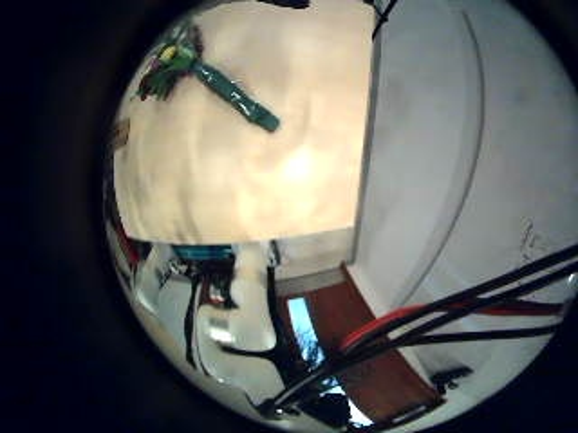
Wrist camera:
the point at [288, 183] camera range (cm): 32
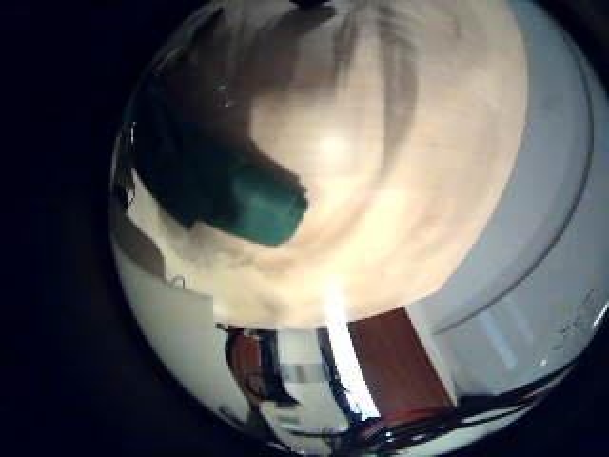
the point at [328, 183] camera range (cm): 7
